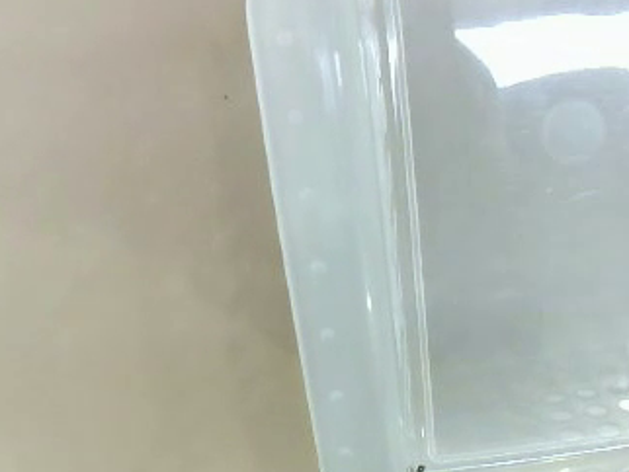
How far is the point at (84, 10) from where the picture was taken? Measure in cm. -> 15.6
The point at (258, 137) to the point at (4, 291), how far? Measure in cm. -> 8.3
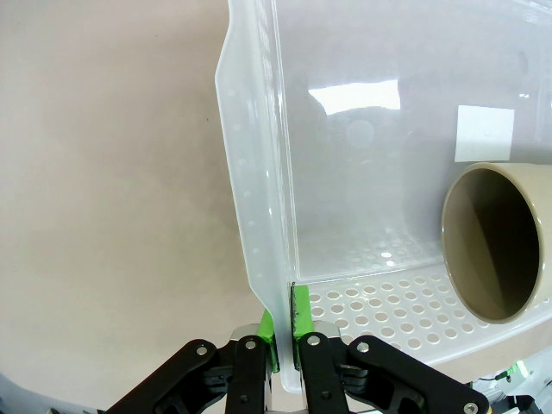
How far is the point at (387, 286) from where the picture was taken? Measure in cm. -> 19.2
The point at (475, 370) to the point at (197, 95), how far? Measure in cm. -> 39.9
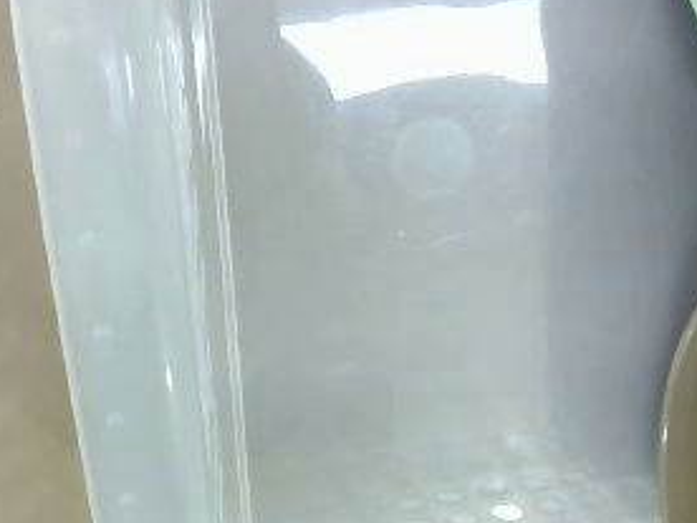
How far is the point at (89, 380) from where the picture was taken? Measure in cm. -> 8.8
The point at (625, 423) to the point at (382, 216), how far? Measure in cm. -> 7.7
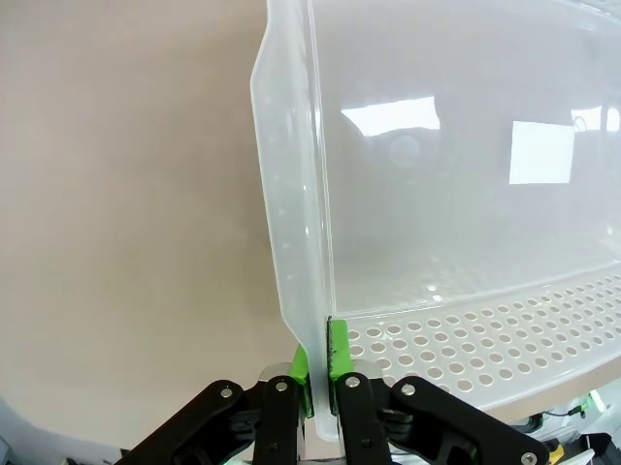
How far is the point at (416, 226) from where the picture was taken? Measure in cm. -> 18.7
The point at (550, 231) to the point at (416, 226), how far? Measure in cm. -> 10.0
